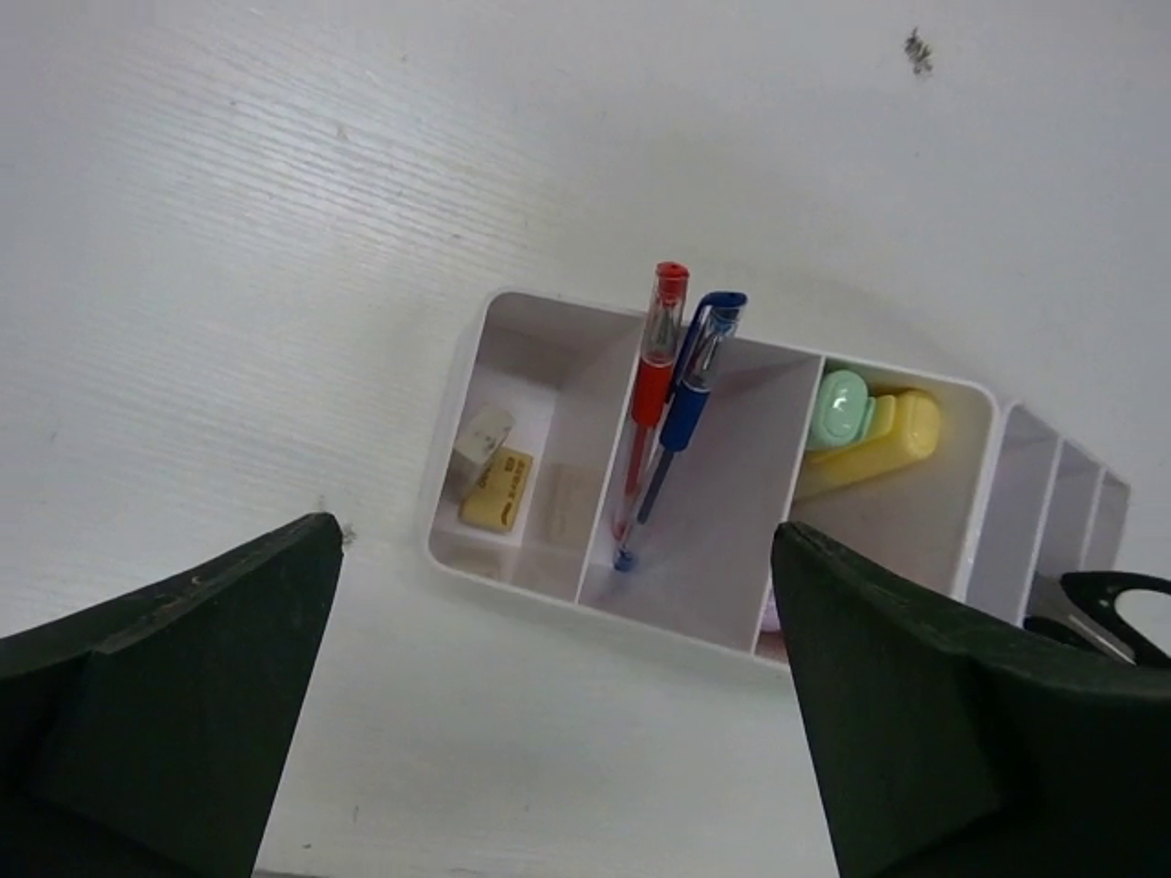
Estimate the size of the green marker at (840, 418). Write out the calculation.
Physical span ≈ 2.4 cm
Endpoints: (833, 449), (853, 371)
Span in the image = √((853 - 833)² + (449 - 371)²) = 81 px
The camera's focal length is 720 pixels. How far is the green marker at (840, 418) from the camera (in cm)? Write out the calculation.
Depth = focal length · physical span / span in the image = 720 · 2.4 / 81 = 21.3 cm
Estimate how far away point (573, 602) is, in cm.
21.7
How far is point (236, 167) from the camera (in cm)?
26.9
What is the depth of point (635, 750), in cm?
32.3
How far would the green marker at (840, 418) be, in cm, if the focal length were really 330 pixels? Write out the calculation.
Depth = focal length · physical span / span in the image = 330 · 2.4 / 81 = 9.8 cm
